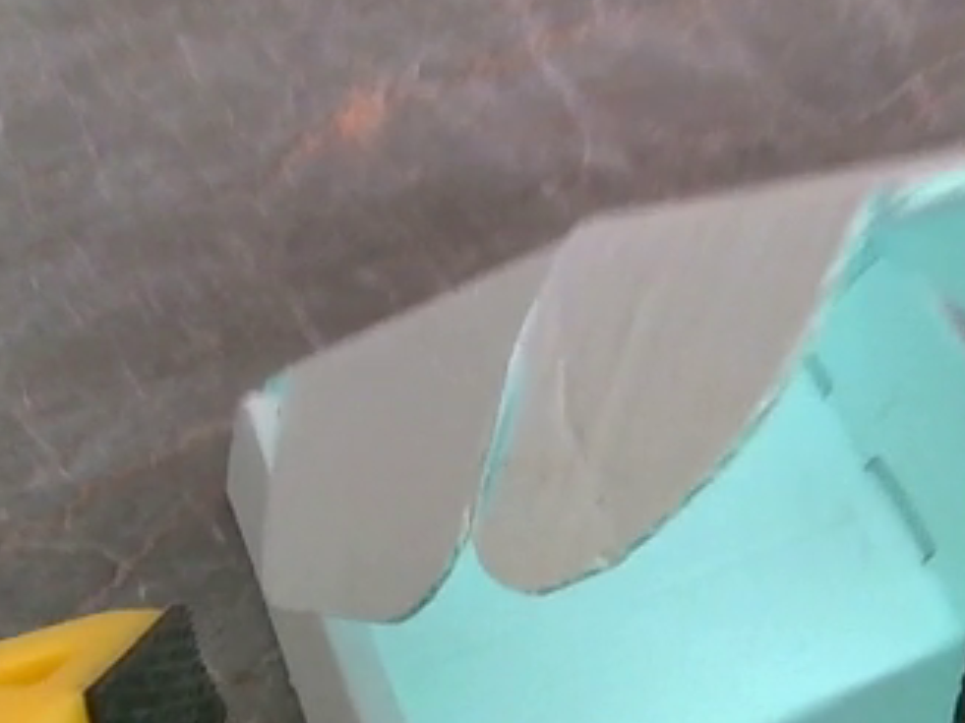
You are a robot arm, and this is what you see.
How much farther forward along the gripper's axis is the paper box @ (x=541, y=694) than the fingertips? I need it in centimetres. around 9.0 cm
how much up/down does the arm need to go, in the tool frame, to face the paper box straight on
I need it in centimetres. down 10.0 cm
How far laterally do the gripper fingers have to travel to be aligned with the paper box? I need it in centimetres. left 0.8 cm
